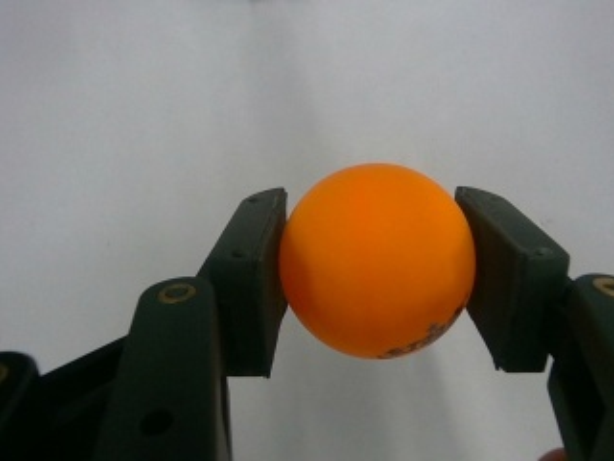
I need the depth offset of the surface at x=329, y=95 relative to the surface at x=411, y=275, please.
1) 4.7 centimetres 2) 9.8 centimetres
2

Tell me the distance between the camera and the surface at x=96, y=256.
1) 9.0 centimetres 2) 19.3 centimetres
2

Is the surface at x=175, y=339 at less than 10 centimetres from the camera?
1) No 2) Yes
2

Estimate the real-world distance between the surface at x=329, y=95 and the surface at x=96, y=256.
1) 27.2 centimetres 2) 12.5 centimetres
2

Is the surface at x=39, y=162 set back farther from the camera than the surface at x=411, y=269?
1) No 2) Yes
2

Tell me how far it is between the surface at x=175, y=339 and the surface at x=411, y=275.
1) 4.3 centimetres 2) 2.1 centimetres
1

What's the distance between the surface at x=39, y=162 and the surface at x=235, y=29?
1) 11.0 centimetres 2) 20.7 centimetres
1

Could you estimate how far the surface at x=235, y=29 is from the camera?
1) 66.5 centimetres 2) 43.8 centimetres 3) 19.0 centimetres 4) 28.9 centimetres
3

